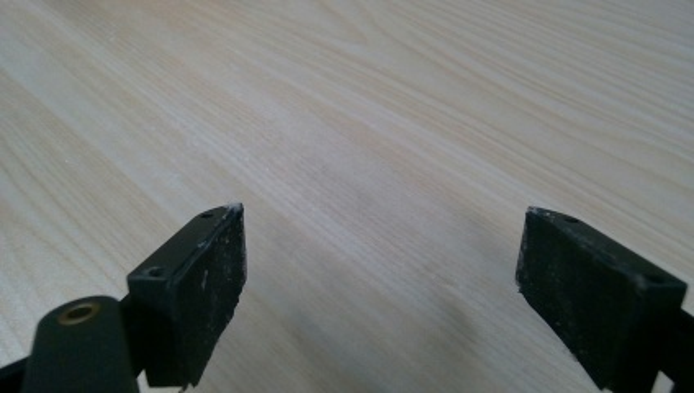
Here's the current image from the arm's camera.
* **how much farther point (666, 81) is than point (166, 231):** 0.06m.
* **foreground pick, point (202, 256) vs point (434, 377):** Point (202, 256).
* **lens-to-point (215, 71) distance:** 0.17m.
